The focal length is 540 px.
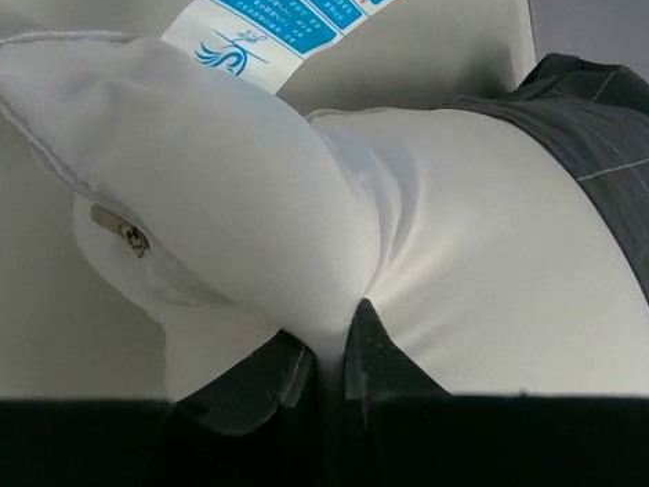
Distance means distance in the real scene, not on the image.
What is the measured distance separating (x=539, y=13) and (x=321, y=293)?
73.9cm

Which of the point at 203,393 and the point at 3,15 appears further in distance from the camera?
the point at 3,15

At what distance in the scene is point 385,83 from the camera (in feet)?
1.35

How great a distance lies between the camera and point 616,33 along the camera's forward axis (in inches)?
27.03

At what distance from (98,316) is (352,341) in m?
0.19

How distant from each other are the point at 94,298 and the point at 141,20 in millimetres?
123

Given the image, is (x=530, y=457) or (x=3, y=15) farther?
(x=3, y=15)

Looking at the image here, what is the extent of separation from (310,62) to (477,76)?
1.090 ft

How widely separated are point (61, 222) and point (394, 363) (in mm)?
179

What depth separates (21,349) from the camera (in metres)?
0.23

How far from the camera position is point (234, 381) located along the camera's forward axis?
8.7cm

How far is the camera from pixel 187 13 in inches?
9.39

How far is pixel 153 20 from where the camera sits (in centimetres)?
22.7

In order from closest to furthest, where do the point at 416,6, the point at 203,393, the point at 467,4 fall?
the point at 203,393 < the point at 416,6 < the point at 467,4

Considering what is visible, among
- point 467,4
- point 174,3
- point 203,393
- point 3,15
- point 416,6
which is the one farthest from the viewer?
point 467,4

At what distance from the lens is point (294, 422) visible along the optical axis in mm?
76

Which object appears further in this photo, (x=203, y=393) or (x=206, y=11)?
(x=206, y=11)

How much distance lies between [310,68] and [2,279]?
197 millimetres

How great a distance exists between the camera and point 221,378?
8.8cm

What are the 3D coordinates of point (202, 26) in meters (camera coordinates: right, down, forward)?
(-0.055, -0.098, 0.247)

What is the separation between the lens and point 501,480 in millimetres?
30

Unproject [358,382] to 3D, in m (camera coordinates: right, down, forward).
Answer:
(0.005, 0.022, 0.085)

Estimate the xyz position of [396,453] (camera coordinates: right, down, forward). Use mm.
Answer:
(4, 12, 32)
